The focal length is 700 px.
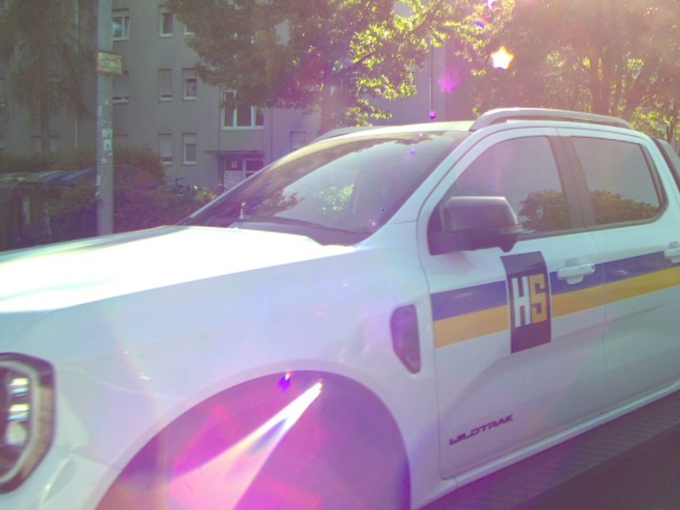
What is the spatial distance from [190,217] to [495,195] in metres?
1.68

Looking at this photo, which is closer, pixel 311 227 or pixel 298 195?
pixel 311 227

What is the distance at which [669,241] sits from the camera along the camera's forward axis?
3.35 m

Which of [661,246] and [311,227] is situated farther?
[661,246]

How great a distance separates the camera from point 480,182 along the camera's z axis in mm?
2530

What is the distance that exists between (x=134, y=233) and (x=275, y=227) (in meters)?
0.62

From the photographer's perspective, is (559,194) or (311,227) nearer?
(311,227)

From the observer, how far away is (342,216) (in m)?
2.60

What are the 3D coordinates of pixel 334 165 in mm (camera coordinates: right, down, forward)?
(-25, -365, 2942)

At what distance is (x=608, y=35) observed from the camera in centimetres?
1858

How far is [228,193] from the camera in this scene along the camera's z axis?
11.6 feet

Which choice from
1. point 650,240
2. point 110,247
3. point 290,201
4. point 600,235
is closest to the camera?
point 110,247

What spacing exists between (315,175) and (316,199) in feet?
1.07

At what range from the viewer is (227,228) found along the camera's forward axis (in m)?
2.63

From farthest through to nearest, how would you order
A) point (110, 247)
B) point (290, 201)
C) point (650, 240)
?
point (650, 240) → point (290, 201) → point (110, 247)

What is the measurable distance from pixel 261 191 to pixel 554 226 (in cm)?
129

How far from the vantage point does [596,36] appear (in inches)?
838

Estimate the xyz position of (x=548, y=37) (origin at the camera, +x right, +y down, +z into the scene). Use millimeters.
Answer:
(6428, -6450, 20733)

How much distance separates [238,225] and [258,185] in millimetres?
647

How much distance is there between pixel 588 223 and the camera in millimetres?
3028

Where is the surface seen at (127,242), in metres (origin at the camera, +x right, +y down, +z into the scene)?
(-0.72, -0.05, 2.44)

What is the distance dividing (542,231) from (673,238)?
98 cm

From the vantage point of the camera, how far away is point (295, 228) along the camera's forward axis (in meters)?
2.56
